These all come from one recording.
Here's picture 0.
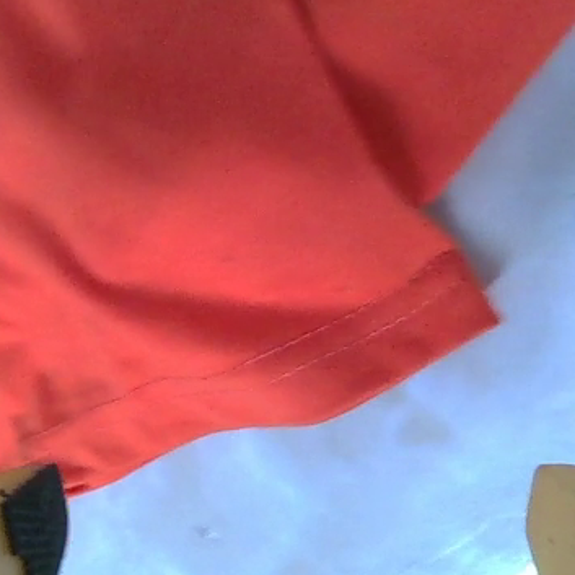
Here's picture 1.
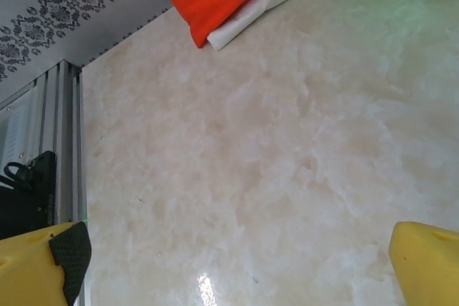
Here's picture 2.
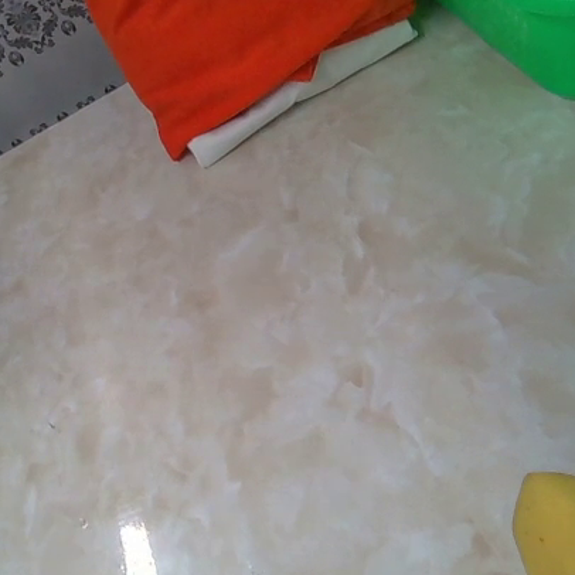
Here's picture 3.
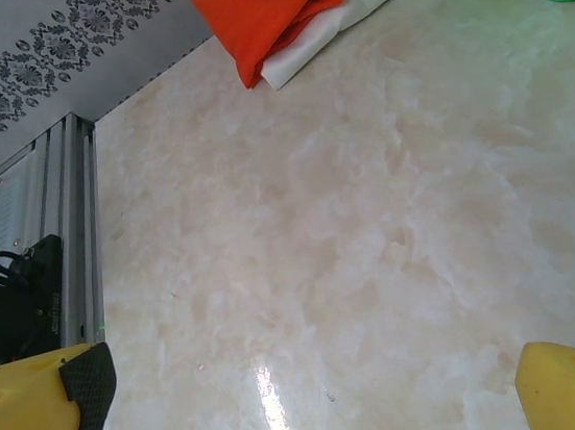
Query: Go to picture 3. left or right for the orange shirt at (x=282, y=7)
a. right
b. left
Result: b.
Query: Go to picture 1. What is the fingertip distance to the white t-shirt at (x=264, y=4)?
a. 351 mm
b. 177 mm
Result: a.
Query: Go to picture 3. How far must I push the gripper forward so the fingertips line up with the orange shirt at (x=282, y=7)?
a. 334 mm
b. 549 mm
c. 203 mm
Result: a.
